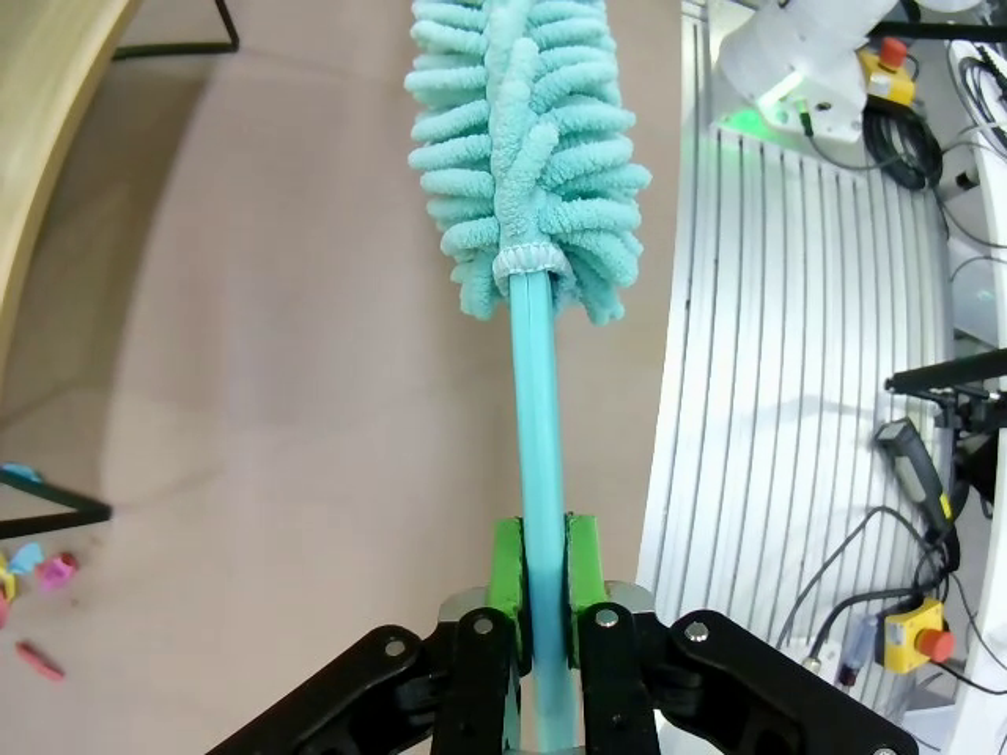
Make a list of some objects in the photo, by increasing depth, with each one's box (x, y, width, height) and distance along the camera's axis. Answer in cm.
- pink toy: [36, 552, 43, 39]; 33.3 cm
- yellow toy piece: [884, 598, 70, 75]; 51.2 cm

